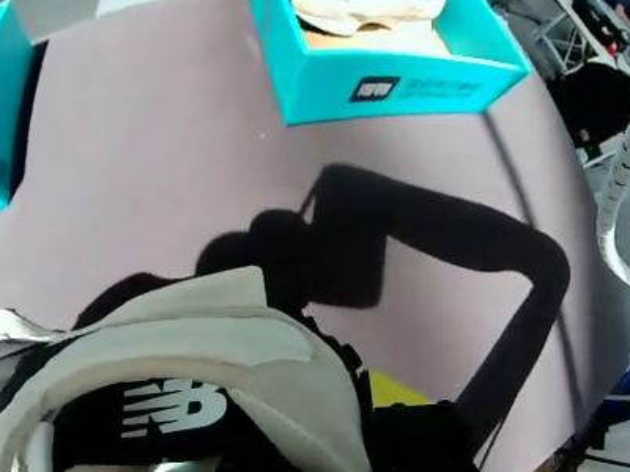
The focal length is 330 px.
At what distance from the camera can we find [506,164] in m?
0.503

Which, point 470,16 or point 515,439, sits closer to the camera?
point 515,439

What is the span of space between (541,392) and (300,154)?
535 millimetres

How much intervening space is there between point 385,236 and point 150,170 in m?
0.307

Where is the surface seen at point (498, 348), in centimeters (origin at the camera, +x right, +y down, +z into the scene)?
(26.7, 16.5, 41.3)

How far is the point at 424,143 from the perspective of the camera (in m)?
0.467

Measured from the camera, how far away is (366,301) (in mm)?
388

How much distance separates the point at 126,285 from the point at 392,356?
0.326m

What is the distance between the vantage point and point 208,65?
0.420 meters

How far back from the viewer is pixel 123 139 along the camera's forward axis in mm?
368

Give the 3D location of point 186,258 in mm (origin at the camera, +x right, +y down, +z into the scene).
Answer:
(-145, 24, 355)

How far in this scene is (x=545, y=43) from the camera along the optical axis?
204.9cm

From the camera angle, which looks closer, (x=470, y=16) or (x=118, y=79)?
(x=118, y=79)

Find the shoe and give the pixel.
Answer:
[186,383]

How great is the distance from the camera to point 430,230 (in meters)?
0.433

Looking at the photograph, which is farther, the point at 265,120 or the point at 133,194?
the point at 265,120

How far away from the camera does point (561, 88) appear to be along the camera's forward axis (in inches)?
41.45

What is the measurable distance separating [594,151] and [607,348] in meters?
1.059
